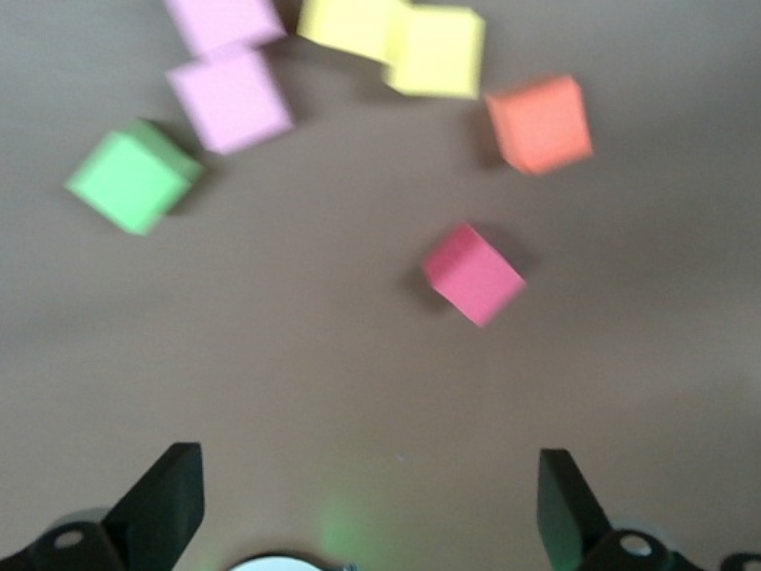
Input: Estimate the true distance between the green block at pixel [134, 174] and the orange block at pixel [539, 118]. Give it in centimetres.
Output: 32.2
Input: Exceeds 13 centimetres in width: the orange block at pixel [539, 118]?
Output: no
